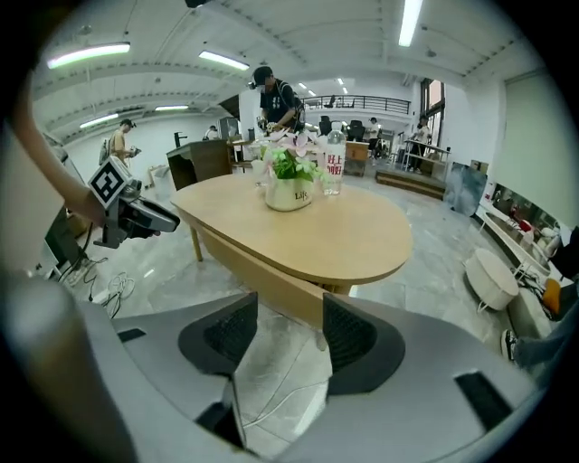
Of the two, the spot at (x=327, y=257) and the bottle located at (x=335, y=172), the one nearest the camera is the spot at (x=327, y=257).
